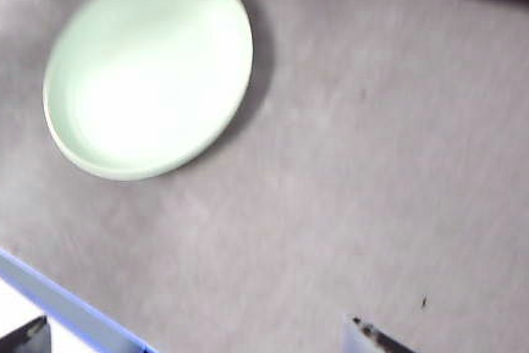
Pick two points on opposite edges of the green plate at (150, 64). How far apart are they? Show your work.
True size ~ 19.8 cm
Edge pixels: (48, 123), (249, 22)
Size in the image = sqrt((249 - 48)**2 + (123 - 22)**2) = 225 px
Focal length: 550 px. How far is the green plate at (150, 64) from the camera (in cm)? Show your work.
Distance = focal length * true size / size in the image = 550 * 19.8 / 225 = 48.4 cm
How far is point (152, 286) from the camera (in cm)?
44.8
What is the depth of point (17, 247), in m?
0.50
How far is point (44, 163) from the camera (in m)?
0.52
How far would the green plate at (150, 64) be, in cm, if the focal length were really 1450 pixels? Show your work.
Distance = focal length * true size / size in the image = 1450 * 19.8 / 225 = 127.6 cm
